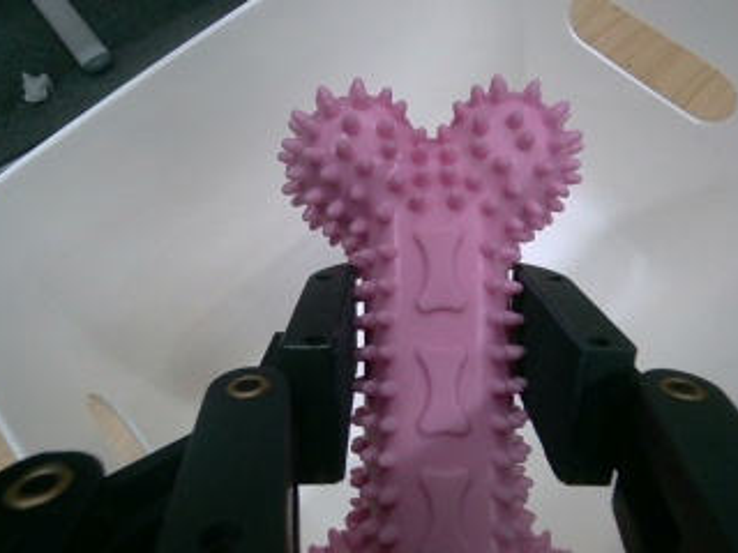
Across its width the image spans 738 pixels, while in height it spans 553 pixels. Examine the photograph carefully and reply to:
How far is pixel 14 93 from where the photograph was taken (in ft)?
3.917

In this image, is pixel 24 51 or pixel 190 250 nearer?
pixel 190 250

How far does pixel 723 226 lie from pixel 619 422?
0.202m

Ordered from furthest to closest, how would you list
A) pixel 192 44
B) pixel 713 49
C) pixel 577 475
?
pixel 713 49
pixel 192 44
pixel 577 475

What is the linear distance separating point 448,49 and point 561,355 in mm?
217

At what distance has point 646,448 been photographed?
0.063 metres

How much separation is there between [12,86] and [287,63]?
1.344 meters

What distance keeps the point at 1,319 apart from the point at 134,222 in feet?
0.192

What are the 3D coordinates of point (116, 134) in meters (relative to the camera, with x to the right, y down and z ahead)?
(-0.080, -0.045, 0.162)

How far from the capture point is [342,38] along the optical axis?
0.204 metres

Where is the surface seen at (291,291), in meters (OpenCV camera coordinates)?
(-0.042, 0.008, 0.278)

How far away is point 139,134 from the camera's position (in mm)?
168

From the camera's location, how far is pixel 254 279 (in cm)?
27.3

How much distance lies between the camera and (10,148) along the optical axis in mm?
1141

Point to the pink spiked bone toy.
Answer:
(434, 286)

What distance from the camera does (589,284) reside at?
0.908 feet

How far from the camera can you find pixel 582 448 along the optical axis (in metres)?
0.074

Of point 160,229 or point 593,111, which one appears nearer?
point 160,229
